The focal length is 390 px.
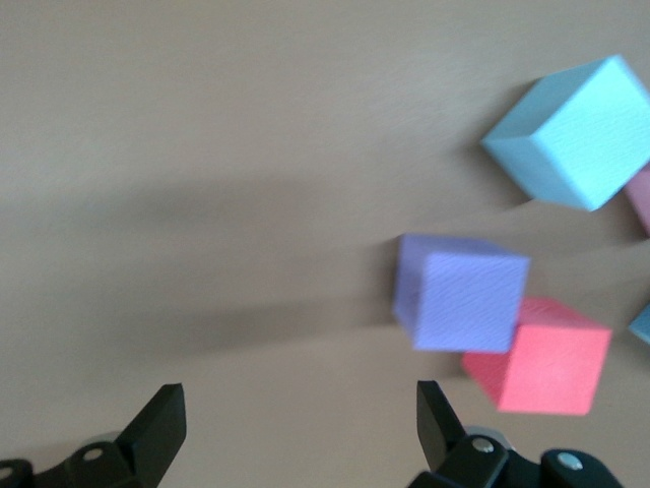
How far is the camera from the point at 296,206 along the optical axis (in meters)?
0.272

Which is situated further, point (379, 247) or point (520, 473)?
point (379, 247)

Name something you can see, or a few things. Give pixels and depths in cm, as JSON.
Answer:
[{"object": "purple block", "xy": [463, 292], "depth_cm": 23.2}, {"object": "red block", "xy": [547, 356], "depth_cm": 24.4}]

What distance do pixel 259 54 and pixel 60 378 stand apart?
27.5cm

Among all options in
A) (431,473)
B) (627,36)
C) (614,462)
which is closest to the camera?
(431,473)

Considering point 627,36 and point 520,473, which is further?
point 627,36

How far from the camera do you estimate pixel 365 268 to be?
0.936 ft

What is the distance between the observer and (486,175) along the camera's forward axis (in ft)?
0.903

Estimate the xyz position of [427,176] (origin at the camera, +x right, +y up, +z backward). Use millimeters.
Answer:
(69, 48, -273)

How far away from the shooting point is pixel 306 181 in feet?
0.881

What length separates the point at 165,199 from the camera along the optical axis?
0.875 ft

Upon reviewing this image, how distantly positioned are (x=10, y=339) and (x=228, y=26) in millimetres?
268

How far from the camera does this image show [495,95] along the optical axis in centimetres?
26.3

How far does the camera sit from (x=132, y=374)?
0.295m

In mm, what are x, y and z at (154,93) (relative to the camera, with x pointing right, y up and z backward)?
(-111, 98, -251)

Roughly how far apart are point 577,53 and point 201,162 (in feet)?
0.856

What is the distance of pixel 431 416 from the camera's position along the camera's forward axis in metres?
0.127

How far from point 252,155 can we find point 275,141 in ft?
0.059
